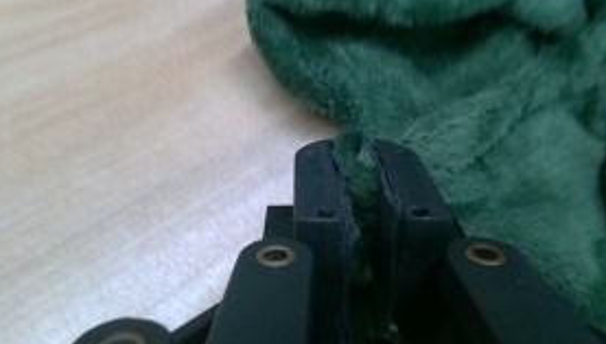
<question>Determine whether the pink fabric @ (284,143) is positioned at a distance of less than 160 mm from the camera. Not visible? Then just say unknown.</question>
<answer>unknown</answer>
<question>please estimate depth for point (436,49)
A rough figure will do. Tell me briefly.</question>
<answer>Its depth is about 115 mm.</answer>
